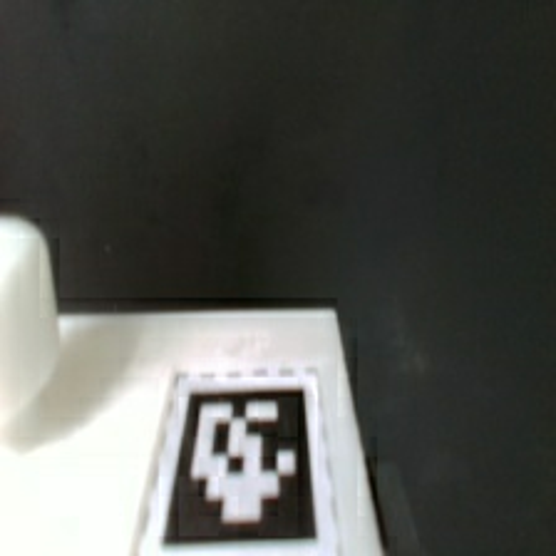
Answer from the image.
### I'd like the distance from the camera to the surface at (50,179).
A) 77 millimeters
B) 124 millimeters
B)

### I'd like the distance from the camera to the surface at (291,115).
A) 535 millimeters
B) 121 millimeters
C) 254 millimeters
B)

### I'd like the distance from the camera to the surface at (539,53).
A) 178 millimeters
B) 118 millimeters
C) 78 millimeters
B)

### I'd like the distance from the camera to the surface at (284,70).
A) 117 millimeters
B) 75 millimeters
A)

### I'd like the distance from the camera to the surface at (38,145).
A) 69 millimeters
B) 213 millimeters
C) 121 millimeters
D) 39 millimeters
C)

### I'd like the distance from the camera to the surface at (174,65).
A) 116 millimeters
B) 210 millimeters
A)

